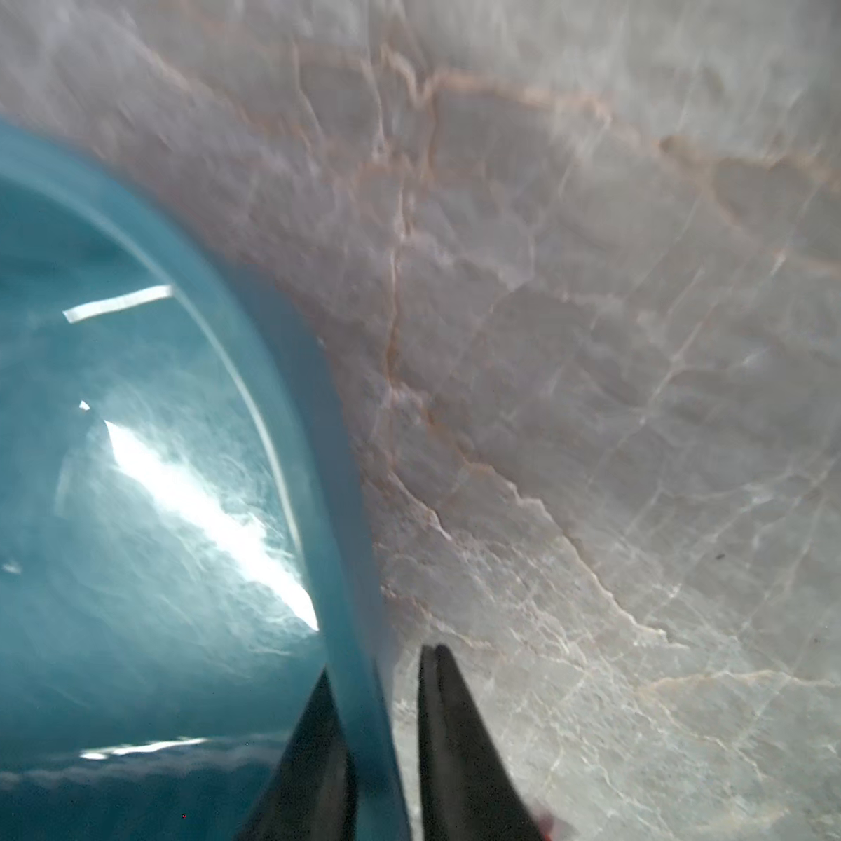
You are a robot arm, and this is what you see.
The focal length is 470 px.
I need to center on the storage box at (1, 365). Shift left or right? left
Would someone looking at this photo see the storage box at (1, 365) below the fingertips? no
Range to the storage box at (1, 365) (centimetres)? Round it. 12
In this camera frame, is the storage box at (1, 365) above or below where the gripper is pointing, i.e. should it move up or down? up
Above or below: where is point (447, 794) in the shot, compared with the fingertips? below
